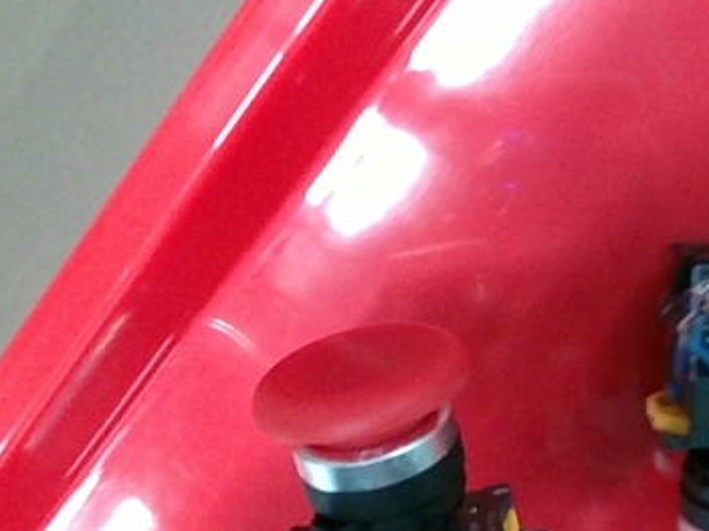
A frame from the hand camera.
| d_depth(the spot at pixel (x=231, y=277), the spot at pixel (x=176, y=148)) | 0.032 m |
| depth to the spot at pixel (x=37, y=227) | 0.206 m |
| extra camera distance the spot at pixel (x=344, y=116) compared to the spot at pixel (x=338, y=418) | 0.054 m |
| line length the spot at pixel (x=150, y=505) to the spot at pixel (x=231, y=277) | 0.066 m |
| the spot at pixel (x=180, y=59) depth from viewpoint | 0.190 m |
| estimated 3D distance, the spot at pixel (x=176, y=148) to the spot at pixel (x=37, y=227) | 0.062 m |
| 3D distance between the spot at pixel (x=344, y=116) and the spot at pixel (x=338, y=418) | 0.080 m |
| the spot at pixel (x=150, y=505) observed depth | 0.212 m |
